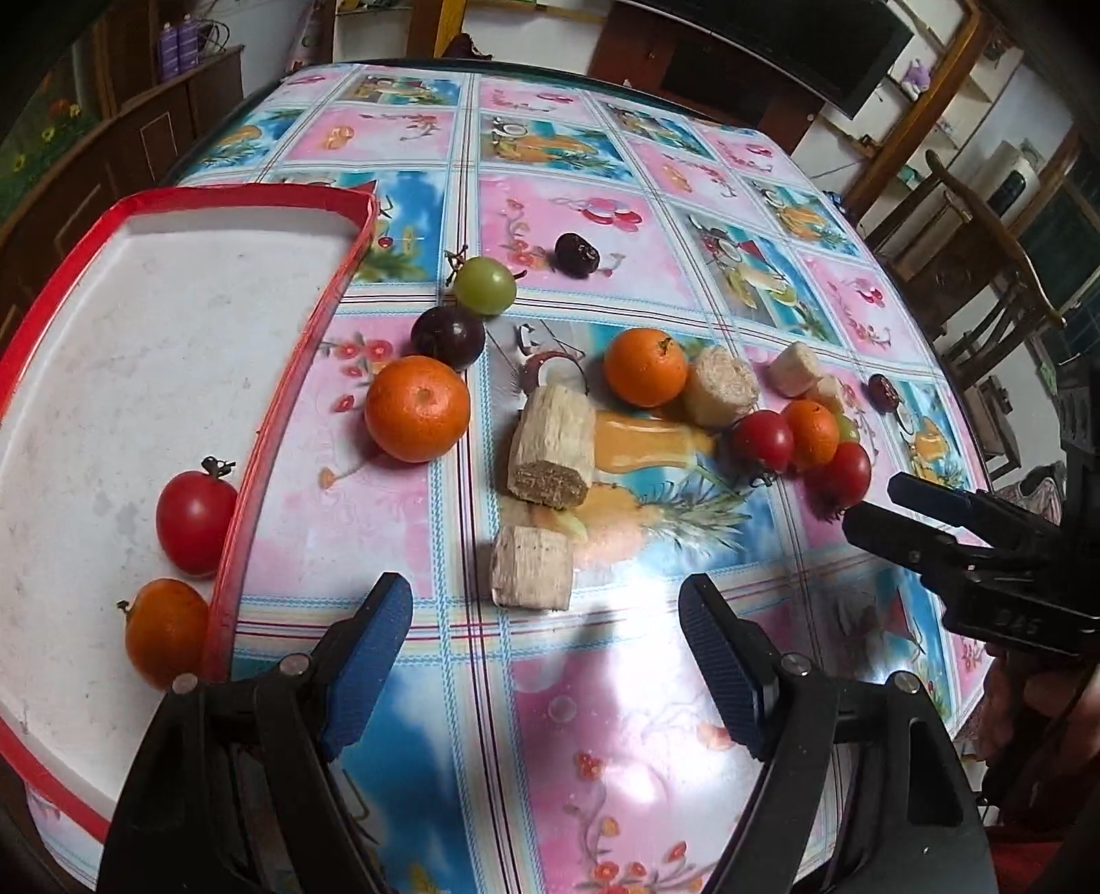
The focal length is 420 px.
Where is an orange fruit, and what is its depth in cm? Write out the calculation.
Position in the image: (418, 401)
Edge pixels: (378, 445), (453, 370)
Size in the image = sqrt((453 - 378)^2 + (445 - 370)^2) = 106 px
Physical size: about 3.4 cm
Depth = focal length * physical size / size in the image = 420 * 3.4 / 106 = 13.5 cm
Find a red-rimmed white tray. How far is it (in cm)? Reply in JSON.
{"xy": [249, 265], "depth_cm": 15.9}
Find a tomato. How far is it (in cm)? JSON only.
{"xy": [196, 504], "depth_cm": 9.2}
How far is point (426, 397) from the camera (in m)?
0.127
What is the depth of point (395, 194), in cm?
21.0
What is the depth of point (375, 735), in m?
0.106
